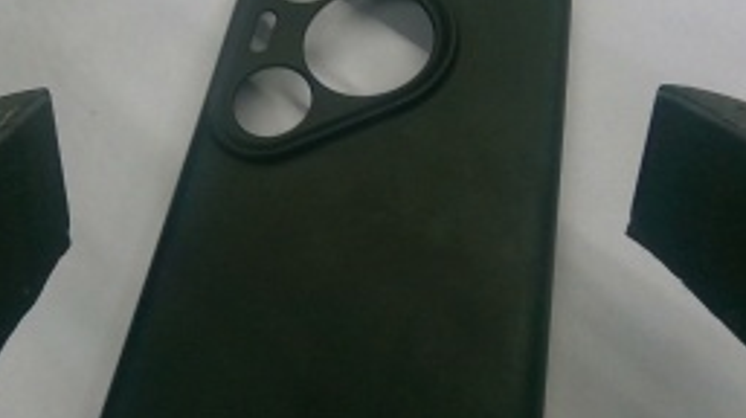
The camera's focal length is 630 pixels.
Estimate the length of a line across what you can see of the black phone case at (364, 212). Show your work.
True span ≈ 7.4 cm
Edge pixels: (174, 199), (553, 226)
Span in pixels = √((553 - 174)² + (226 - 199)²) = 380 px
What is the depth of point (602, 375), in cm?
10.9
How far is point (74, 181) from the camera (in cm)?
15.0
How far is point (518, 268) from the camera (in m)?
0.110
